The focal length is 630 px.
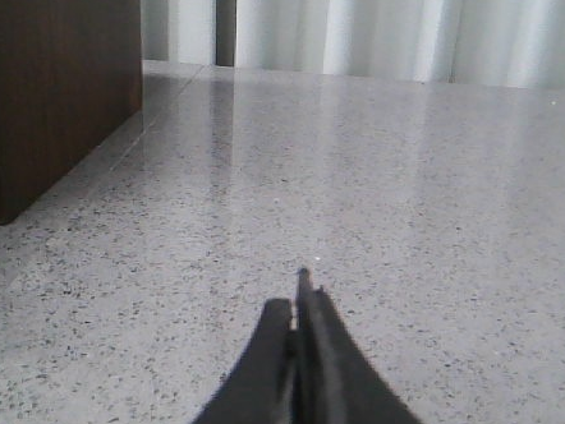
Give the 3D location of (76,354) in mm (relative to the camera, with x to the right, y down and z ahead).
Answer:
(-85, 58, 266)

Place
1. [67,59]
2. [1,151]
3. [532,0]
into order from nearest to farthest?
[1,151] → [67,59] → [532,0]

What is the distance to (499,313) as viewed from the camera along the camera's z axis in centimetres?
31.1

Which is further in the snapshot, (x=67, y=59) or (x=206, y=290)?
(x=67, y=59)

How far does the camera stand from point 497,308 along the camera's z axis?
1.030ft

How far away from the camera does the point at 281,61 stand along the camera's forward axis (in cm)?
76.5

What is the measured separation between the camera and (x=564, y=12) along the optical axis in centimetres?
71.5

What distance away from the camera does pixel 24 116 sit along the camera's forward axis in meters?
0.36

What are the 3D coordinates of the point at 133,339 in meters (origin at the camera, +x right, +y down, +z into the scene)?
(-0.064, 0.054, 0.276)

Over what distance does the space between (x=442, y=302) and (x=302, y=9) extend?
0.51m

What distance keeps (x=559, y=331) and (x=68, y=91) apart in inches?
12.80

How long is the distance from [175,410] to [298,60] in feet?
1.92

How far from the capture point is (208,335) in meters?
0.28

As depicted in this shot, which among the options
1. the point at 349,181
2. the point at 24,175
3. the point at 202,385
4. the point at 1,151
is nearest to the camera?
the point at 202,385

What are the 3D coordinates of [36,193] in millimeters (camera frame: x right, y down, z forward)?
(-151, -12, 390)

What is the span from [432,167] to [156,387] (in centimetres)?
30.8

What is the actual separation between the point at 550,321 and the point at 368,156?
0.744 feet

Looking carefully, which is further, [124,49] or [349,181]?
[124,49]

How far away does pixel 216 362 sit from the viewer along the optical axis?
0.871 ft

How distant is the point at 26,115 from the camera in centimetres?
36.5

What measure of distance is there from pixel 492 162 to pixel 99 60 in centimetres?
31.9

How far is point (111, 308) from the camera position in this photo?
295 millimetres

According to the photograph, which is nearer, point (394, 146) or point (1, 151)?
point (1, 151)
